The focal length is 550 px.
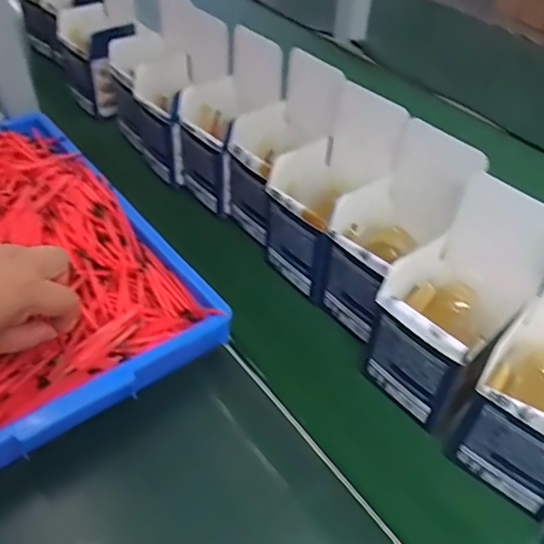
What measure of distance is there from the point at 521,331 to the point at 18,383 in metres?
0.39

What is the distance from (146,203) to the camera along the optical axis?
886 millimetres

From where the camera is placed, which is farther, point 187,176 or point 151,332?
point 187,176

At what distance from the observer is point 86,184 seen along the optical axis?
1.857ft

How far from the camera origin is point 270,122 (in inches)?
23.54

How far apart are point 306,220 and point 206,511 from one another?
25.9 centimetres

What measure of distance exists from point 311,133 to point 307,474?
0.34 m

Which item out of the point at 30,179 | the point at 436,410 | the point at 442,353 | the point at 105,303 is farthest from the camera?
the point at 30,179

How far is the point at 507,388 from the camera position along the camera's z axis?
401 mm

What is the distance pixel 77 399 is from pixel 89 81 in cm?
54.7

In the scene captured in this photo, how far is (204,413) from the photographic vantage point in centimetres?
45.2

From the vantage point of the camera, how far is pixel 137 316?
1.559 feet

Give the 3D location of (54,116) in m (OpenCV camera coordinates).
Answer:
(-0.311, -0.223, 0.789)

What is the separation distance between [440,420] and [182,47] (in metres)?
0.54

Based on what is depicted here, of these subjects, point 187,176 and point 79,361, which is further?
point 187,176

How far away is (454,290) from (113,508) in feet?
1.01

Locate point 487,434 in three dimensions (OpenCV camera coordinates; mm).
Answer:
(152, 115, 389)

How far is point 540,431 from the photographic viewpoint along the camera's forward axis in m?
0.36

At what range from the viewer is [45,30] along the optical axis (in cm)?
94.0

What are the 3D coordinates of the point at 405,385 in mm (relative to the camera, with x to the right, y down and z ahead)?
(108, 92, 446)

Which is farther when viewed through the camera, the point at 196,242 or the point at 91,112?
the point at 196,242

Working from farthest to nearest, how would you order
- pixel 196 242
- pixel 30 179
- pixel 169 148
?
pixel 196 242 → pixel 169 148 → pixel 30 179

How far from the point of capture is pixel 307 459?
41.9 cm
